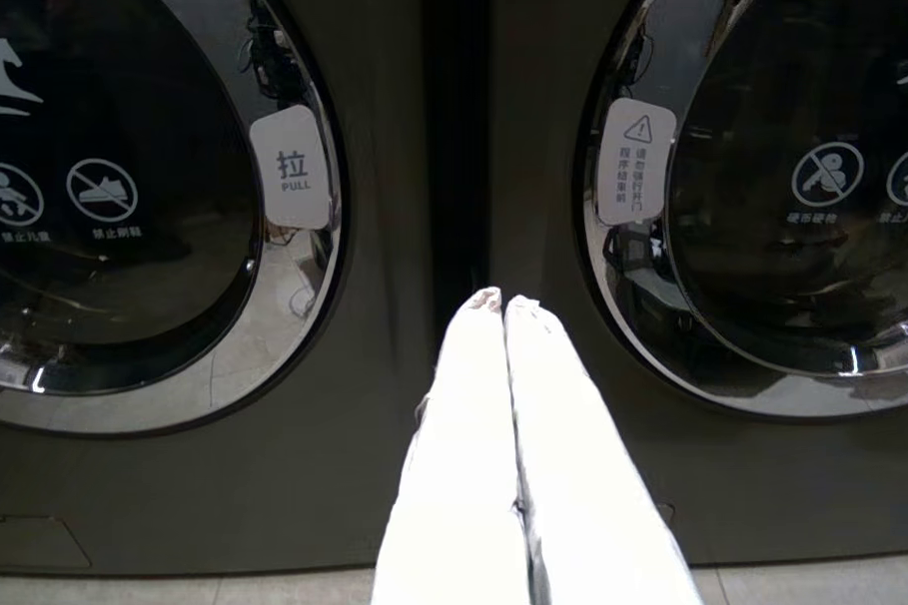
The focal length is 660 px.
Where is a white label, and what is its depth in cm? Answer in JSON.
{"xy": [289, 156], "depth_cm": 50.8}
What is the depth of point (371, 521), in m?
0.809
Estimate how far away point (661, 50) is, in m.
0.453
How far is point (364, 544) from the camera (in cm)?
83.8
